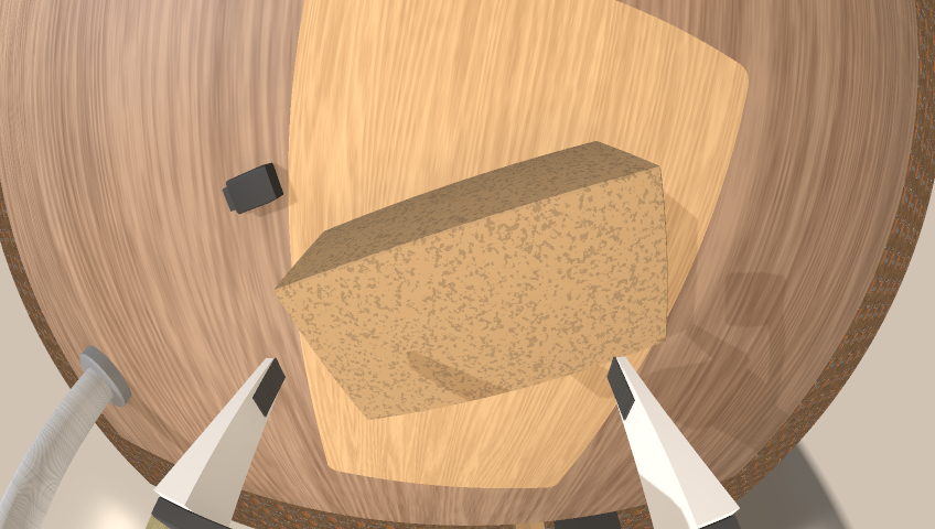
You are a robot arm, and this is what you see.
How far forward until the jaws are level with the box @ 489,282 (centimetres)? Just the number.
3.6

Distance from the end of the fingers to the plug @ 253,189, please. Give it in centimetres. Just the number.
14.1

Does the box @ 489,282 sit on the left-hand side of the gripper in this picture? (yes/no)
no

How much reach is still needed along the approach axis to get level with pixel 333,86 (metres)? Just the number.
0.098

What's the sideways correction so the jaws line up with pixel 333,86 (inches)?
left: 2.2

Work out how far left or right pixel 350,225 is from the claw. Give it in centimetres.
left: 5.1

